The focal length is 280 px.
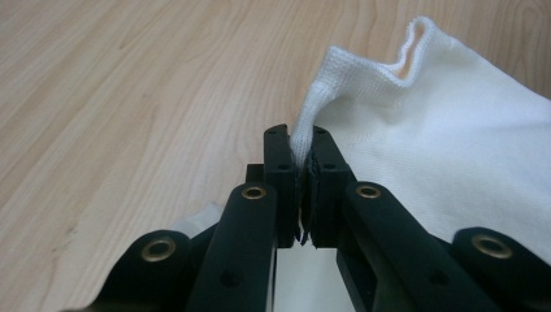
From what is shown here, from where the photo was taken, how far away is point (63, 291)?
0.519 ft

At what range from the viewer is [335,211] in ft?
0.269

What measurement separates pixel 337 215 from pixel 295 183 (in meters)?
0.016

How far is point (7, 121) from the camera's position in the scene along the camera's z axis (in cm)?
21.1

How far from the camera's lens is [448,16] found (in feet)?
0.736

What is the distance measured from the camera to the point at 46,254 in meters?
0.168

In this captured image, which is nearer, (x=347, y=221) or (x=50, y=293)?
(x=347, y=221)

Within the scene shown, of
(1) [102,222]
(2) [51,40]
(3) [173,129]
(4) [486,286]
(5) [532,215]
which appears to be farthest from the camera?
(2) [51,40]

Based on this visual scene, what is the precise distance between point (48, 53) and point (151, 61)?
0.306ft

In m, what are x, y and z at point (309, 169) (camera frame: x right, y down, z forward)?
(0.011, 0.004, 0.090)

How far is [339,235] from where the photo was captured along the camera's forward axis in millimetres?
83

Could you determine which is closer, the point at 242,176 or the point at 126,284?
the point at 126,284

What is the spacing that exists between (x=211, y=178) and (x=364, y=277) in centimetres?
13.0

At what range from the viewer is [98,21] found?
9.81 inches

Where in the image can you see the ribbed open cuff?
[410, 44]

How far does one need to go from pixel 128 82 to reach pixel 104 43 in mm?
52

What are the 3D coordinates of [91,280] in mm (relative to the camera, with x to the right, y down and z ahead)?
(-105, 71, 160)

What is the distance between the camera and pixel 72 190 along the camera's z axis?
0.603 feet
